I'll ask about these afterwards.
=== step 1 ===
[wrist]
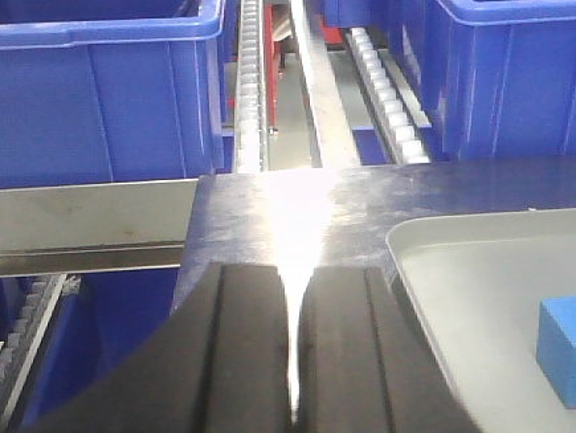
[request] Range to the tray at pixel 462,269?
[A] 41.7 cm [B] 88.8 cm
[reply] A
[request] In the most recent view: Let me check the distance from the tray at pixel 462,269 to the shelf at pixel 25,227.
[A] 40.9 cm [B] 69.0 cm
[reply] A
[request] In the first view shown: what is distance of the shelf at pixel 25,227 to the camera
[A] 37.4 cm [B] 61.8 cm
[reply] B
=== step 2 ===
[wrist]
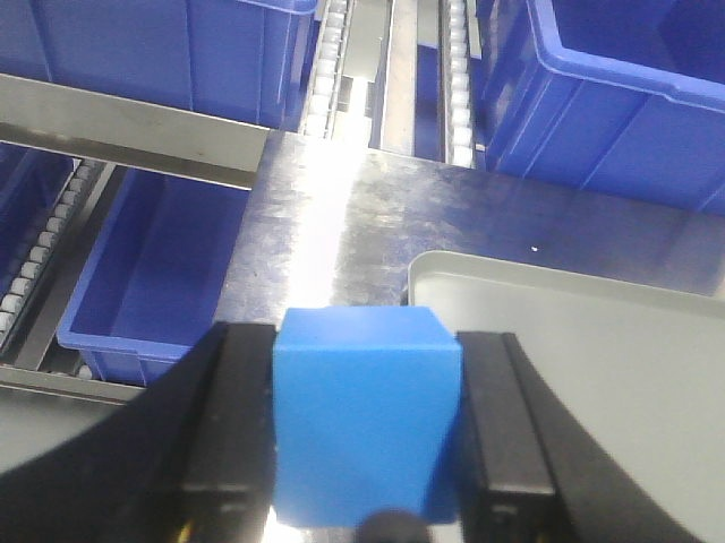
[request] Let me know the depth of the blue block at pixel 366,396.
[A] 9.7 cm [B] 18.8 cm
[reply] A
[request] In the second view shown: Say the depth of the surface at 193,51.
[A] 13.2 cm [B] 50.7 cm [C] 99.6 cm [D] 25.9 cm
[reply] B
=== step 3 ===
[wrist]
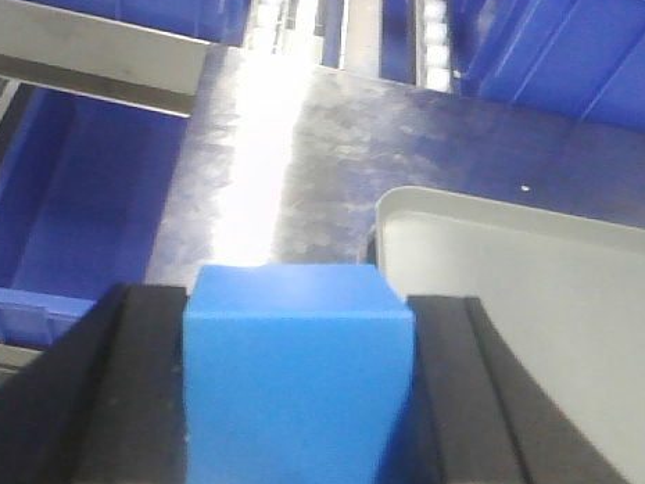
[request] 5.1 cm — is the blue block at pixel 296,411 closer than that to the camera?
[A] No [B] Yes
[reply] A
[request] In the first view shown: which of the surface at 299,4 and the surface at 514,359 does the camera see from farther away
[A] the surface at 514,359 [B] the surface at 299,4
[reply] B
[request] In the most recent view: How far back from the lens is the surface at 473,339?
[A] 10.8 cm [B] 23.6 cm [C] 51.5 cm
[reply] A
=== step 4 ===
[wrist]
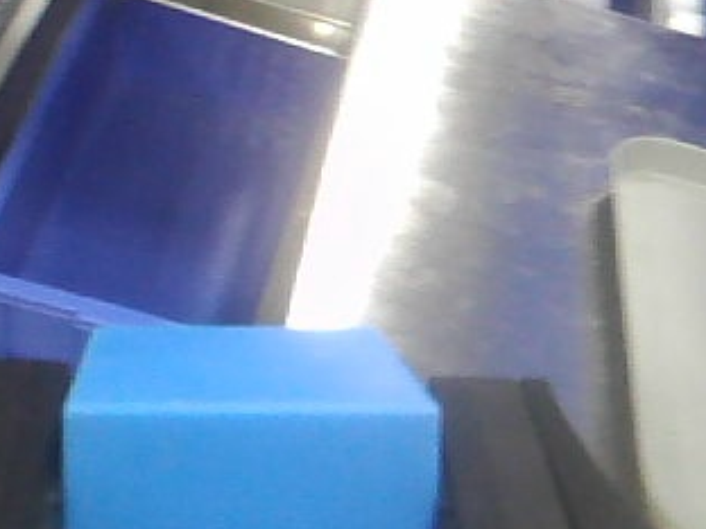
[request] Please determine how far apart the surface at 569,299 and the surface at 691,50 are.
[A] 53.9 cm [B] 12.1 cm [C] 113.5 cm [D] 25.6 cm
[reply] D
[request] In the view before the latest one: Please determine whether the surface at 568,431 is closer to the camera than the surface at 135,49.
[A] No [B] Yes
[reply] B
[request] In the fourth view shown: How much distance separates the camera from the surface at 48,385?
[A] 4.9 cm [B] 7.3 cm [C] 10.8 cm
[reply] C
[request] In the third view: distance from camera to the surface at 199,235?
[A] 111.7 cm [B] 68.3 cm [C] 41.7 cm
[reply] C
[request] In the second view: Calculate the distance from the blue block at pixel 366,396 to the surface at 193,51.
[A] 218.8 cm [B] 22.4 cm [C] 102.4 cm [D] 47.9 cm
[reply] D
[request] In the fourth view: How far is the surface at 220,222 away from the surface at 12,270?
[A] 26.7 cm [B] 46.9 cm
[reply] A
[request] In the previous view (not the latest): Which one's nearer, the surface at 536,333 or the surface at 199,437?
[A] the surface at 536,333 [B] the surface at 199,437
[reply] B
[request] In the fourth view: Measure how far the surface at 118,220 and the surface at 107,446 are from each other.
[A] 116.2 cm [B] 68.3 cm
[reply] A
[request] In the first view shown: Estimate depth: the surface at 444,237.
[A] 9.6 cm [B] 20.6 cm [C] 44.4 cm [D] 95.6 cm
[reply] C
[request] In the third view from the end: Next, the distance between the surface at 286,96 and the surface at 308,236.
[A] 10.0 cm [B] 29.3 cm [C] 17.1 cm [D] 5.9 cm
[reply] C
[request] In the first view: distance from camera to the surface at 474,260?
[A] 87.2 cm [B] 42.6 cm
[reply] B
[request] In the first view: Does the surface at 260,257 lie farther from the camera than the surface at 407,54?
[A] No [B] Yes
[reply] A
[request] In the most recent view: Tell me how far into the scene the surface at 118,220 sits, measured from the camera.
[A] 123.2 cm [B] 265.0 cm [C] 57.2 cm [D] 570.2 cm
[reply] A
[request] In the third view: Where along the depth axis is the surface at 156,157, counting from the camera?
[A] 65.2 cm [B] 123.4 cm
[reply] B
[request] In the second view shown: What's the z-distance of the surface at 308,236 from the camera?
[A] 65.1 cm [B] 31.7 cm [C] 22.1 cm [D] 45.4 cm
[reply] D
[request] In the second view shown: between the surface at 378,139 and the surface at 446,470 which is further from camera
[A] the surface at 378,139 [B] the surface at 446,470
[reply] A
